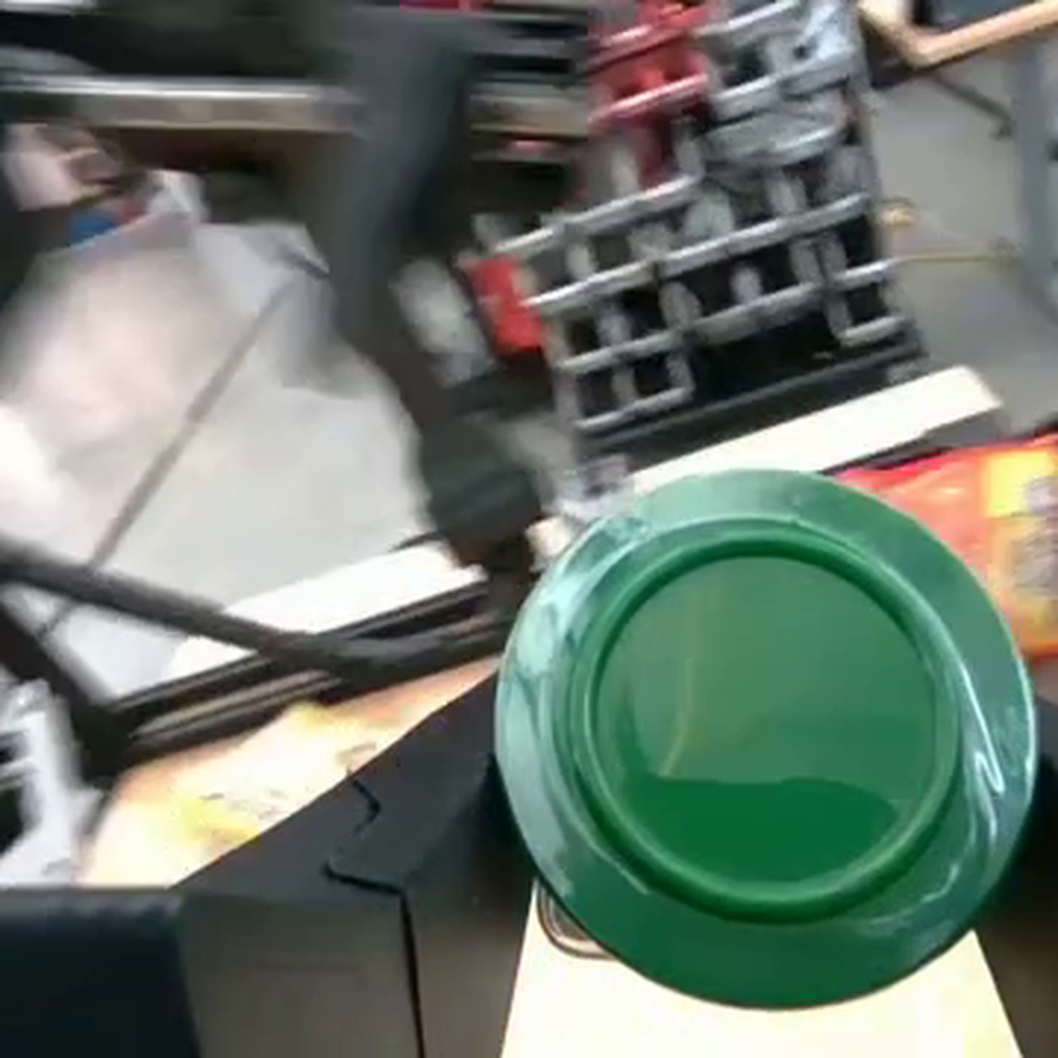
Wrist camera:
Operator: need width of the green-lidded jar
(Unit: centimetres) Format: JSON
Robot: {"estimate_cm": 4.3}
